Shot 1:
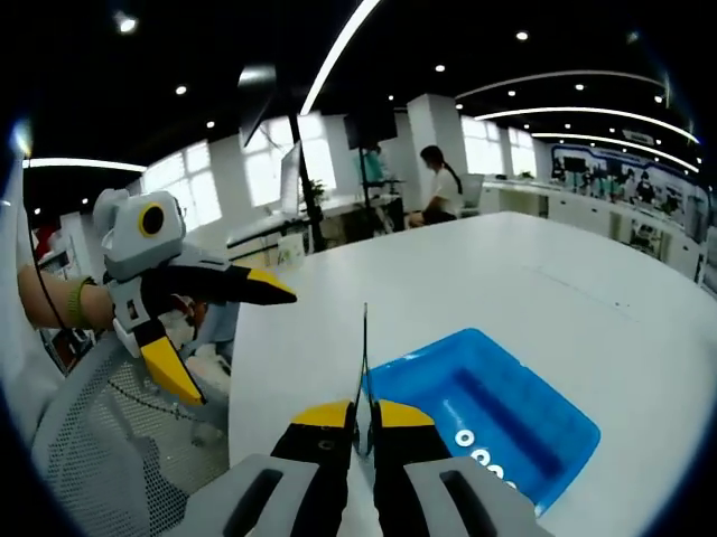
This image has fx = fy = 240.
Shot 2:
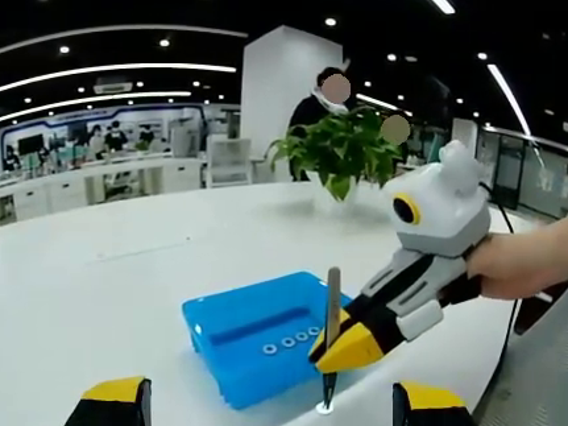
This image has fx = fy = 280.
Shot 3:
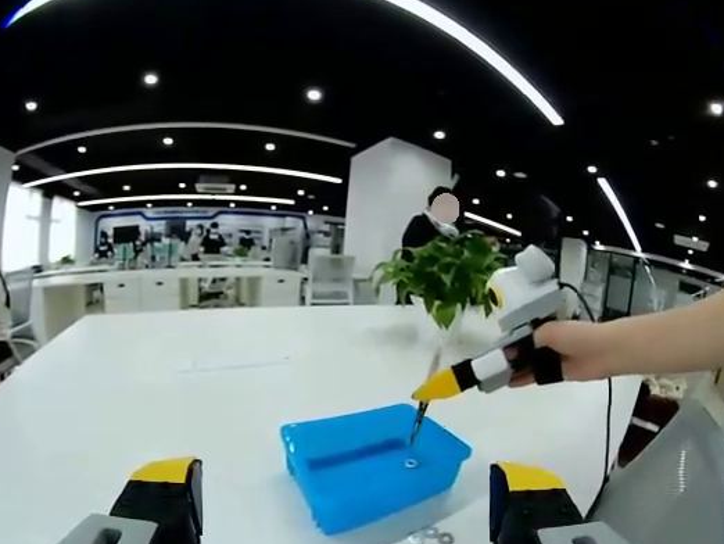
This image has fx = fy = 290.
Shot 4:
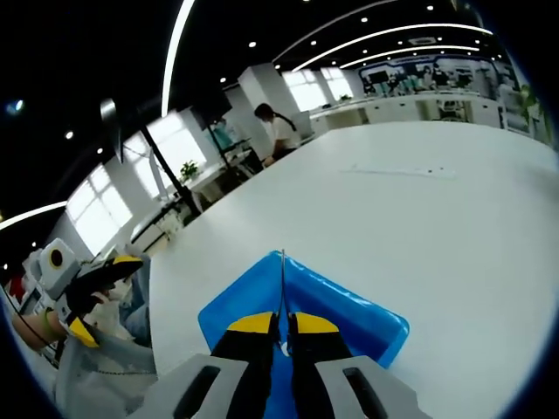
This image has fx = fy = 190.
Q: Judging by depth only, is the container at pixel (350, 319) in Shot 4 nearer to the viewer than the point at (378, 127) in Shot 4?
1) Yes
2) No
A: 1
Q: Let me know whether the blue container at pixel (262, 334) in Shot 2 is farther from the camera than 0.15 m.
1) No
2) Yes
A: 2
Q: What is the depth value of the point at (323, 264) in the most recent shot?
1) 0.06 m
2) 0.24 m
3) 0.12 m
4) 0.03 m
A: 2
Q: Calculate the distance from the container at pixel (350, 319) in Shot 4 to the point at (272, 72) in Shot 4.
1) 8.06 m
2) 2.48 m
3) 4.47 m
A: 3
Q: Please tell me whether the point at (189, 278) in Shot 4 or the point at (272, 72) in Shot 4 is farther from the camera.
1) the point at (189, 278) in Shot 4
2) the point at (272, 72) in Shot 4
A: 2
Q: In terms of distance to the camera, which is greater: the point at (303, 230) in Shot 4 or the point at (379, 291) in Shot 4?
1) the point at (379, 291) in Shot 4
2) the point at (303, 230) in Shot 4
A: 2
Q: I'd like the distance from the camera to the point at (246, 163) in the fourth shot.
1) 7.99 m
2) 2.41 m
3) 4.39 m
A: 2
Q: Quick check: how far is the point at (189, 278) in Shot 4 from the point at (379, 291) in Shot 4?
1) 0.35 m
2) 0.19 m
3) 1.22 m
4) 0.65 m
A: 1
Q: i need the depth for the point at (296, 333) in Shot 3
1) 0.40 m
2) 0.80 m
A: 2
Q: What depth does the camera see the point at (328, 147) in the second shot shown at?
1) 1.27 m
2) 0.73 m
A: 2
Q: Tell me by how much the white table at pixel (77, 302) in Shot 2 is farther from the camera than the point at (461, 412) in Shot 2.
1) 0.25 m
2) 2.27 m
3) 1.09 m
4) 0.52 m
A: 1
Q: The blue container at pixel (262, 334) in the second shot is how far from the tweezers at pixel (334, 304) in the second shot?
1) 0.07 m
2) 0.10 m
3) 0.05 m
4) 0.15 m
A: 4
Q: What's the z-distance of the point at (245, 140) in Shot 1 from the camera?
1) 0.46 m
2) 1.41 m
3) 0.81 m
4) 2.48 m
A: 3
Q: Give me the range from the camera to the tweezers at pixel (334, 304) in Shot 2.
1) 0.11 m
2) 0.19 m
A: 2
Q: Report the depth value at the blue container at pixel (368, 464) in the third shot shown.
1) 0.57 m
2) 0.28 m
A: 2
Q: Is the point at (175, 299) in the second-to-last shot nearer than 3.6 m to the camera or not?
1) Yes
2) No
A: 1
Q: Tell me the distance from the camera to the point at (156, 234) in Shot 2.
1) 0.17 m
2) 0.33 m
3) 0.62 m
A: 3
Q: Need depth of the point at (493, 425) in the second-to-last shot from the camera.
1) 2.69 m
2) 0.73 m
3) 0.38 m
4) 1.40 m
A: 3
